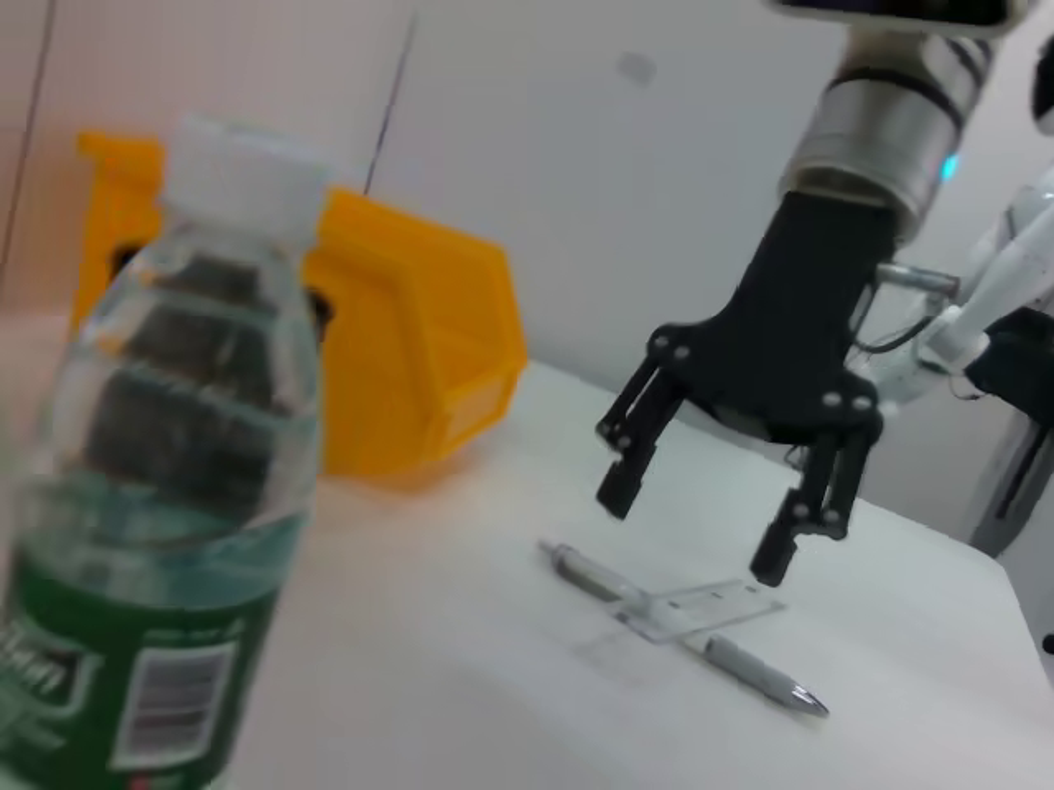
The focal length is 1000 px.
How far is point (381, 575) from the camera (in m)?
0.422
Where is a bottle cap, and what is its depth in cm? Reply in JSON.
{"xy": [239, 176], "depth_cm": 19.5}
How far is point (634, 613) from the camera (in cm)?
46.5
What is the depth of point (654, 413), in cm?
41.8
